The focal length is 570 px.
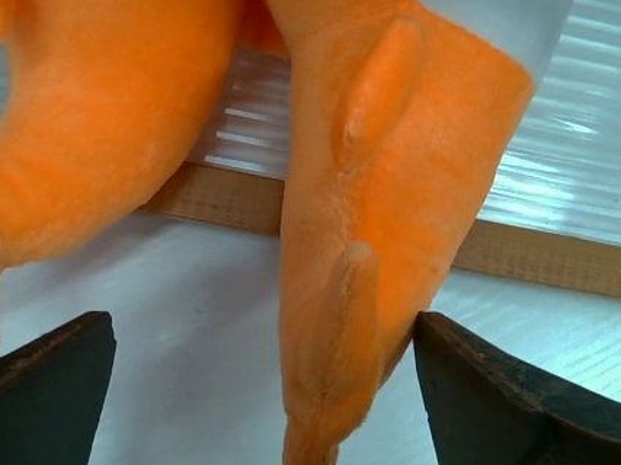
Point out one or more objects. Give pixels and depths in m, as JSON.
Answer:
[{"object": "orange fish", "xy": [383, 193], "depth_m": 0.136}]

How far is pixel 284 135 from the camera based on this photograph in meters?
0.22

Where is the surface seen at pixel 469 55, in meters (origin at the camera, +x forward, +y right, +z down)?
(0.142, 0.039, -0.043)

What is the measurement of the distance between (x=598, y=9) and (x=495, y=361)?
222 millimetres

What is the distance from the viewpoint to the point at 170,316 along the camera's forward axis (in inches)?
8.30

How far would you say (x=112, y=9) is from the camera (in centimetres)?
14.7

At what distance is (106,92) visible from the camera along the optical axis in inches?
5.88

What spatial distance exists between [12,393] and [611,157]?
246 mm

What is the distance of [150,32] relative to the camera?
15.2 cm

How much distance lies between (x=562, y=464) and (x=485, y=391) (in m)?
0.03

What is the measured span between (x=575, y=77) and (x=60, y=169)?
0.710 feet

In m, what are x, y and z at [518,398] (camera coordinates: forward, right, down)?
(0.087, 0.032, 0.026)

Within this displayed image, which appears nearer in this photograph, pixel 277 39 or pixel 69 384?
pixel 69 384

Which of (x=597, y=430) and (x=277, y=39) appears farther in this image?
(x=277, y=39)

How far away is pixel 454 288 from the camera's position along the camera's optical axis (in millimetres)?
231

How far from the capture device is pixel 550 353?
233mm

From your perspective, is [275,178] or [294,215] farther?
[275,178]

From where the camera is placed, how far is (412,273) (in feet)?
0.46
